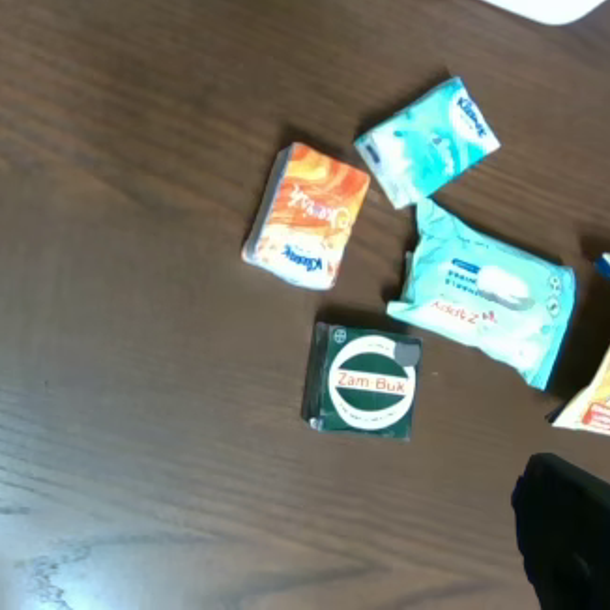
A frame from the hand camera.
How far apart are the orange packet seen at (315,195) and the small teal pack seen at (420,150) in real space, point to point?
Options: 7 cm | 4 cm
7 cm
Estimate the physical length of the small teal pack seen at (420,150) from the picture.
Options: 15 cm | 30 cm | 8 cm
8 cm
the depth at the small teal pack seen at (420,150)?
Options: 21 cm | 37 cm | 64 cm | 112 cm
37 cm
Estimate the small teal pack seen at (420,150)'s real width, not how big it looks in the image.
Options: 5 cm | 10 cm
5 cm
